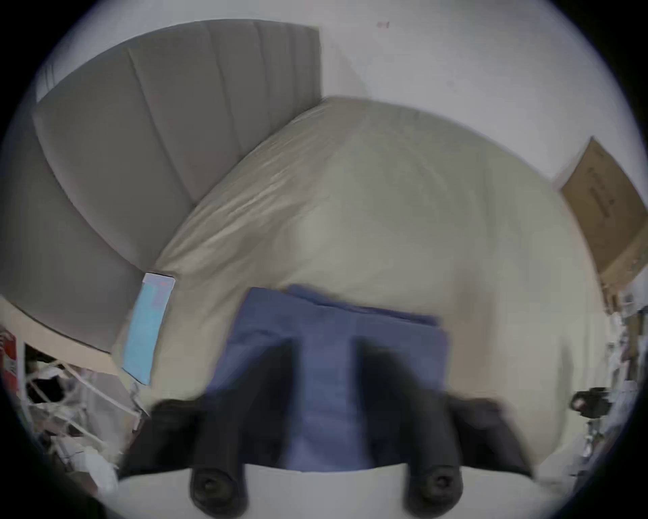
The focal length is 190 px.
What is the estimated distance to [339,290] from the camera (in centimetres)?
22.8

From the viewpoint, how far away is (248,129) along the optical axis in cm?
37.1

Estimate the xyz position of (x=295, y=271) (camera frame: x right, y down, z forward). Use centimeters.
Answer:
(-3.6, 1.4, 24.0)

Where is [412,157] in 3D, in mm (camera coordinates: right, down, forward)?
(214, -250, 392)

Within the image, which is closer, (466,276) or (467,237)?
(466,276)

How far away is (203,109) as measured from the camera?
0.23m

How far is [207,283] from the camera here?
0.744 ft

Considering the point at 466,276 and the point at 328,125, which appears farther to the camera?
the point at 328,125

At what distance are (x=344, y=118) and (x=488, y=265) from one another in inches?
23.16

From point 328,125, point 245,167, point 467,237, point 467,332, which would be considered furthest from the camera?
point 328,125

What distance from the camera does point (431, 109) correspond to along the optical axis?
610mm

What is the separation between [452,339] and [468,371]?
0.05 m

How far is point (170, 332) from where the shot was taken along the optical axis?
0.18 metres

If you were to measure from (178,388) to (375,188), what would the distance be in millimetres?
424

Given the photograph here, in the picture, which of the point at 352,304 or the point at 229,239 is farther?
the point at 229,239

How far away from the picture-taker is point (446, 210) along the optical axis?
0.994ft

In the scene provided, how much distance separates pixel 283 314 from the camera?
7.33 inches

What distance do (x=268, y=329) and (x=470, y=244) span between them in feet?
1.09

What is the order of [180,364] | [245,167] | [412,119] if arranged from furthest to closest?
1. [412,119]
2. [245,167]
3. [180,364]

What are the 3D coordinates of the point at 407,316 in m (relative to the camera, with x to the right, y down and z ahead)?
(0.098, 0.065, 0.206)

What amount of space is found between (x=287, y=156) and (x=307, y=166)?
66mm

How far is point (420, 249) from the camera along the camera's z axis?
0.26 metres

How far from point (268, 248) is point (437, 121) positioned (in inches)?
35.64
